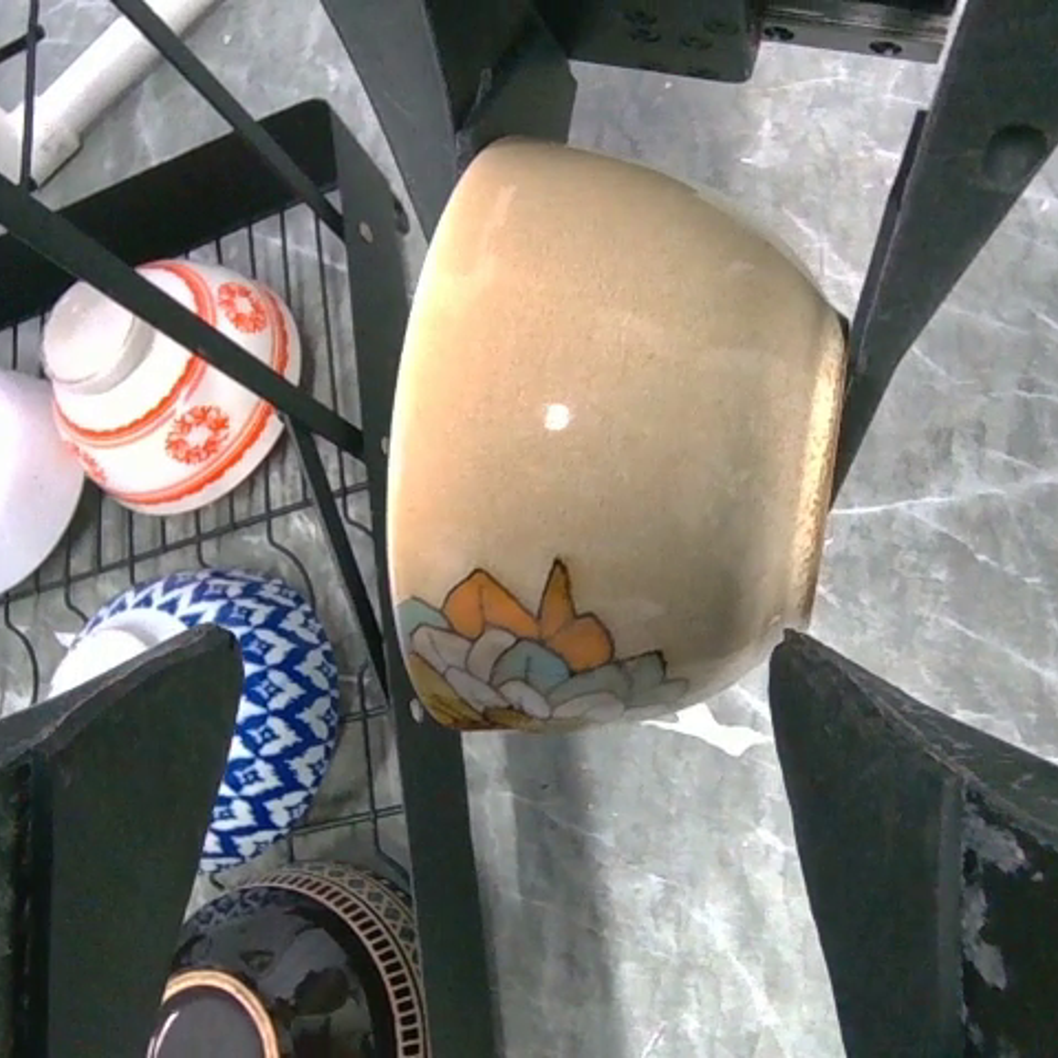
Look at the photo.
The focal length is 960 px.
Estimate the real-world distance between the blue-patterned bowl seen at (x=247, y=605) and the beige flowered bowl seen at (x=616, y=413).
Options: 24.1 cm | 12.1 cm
24.1 cm
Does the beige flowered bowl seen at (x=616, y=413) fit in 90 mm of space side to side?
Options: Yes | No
Yes
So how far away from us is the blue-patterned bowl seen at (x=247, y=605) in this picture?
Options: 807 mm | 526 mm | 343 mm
343 mm
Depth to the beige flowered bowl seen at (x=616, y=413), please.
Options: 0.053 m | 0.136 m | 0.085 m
0.136 m
